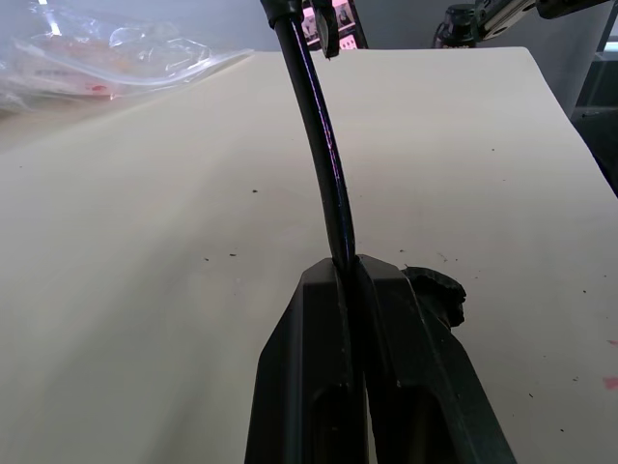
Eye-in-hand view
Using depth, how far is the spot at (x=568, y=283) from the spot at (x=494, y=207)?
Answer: It's about 69 millimetres.
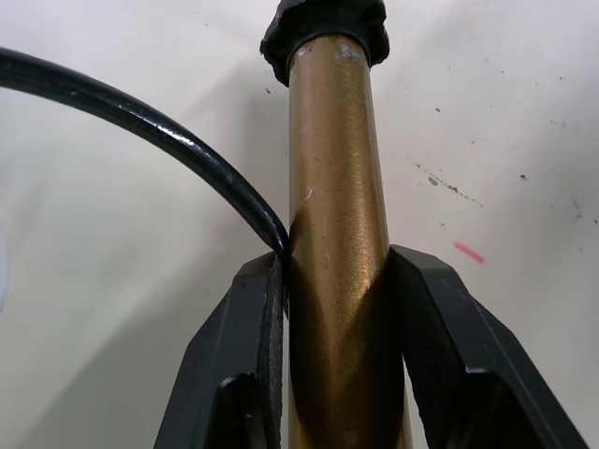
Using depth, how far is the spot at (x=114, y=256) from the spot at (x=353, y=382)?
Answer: It's about 96 millimetres.
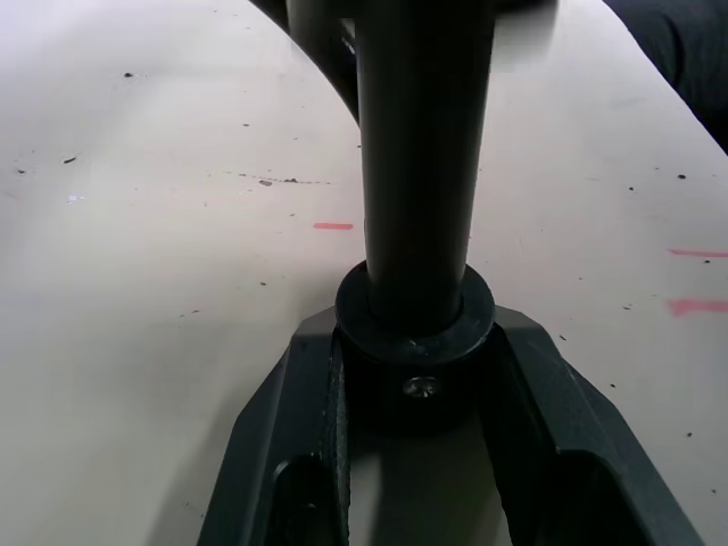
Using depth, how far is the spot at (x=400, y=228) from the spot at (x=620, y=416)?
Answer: It's about 41 millimetres.
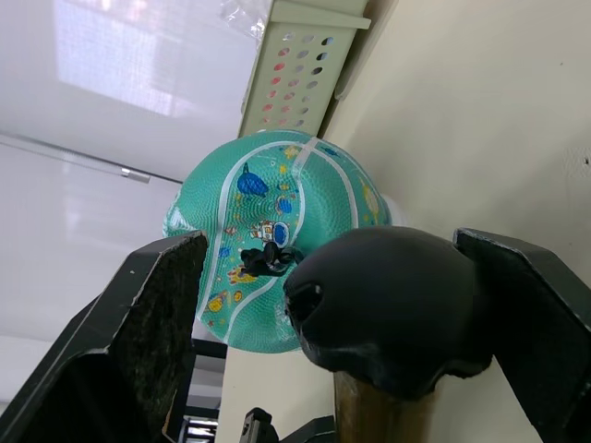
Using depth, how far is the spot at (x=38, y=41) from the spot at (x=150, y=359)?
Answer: It's about 1045 millimetres.
